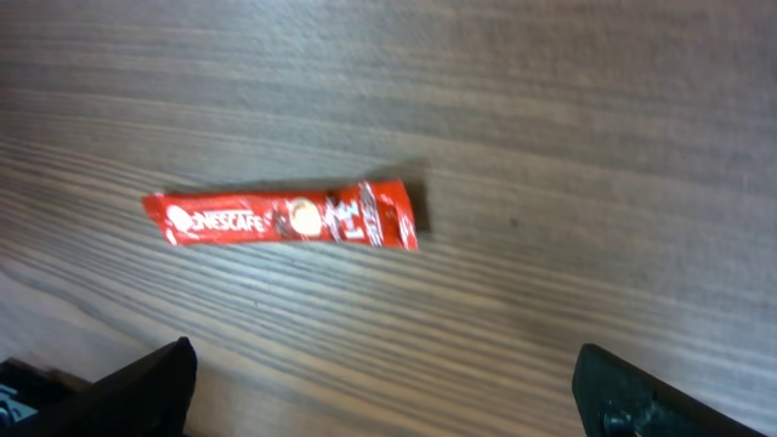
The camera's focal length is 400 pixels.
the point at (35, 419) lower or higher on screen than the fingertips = lower
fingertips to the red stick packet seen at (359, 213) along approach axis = 8.6cm
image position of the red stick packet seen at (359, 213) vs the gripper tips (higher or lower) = higher
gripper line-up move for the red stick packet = left by 1.1cm / up by 0.1cm
